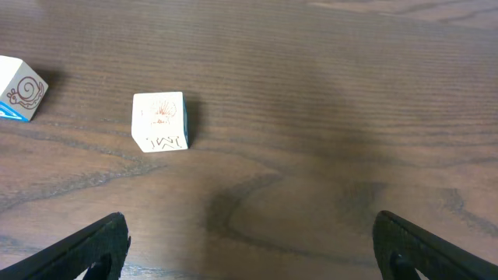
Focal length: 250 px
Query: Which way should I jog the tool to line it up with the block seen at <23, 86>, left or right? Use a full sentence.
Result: With respect to the fingers, the block seen at <23, 86> is located on the left.
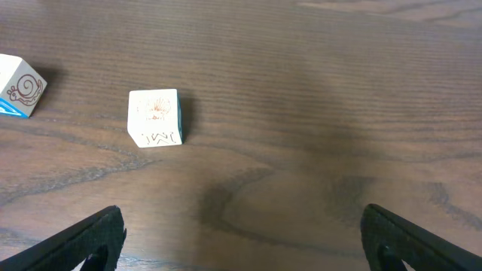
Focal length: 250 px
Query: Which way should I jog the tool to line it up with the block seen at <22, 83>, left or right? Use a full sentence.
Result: With respect to the fingers, the block seen at <22, 83> is located on the left.
